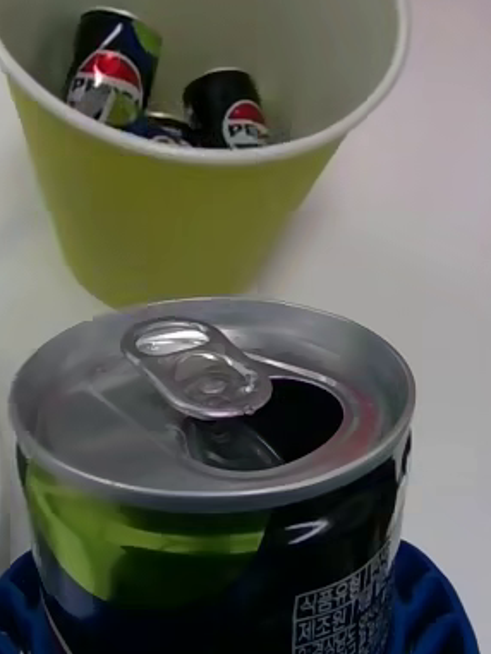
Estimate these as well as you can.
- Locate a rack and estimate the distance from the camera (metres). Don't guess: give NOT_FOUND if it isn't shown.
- NOT_FOUND
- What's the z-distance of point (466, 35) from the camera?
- About 0.651 meters.
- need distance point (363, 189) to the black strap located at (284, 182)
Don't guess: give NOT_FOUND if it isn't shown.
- NOT_FOUND
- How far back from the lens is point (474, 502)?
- About 0.478 meters.
